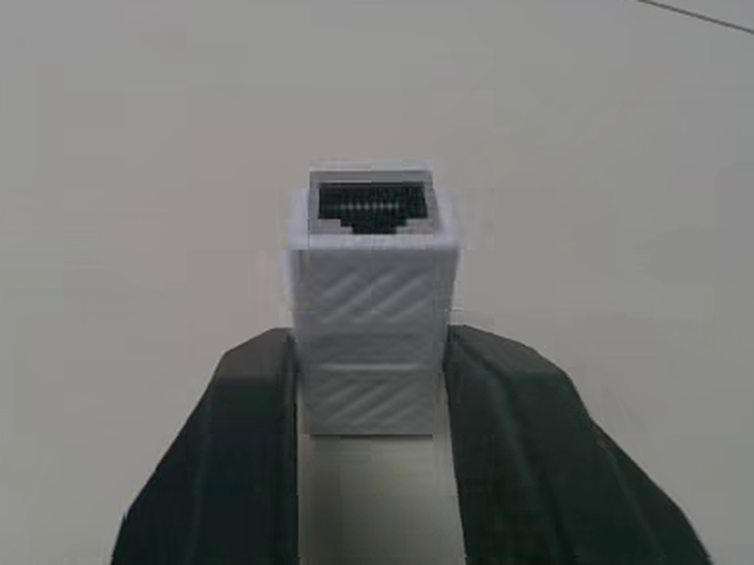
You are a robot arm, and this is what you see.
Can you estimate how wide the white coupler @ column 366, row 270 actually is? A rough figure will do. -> 19 millimeters
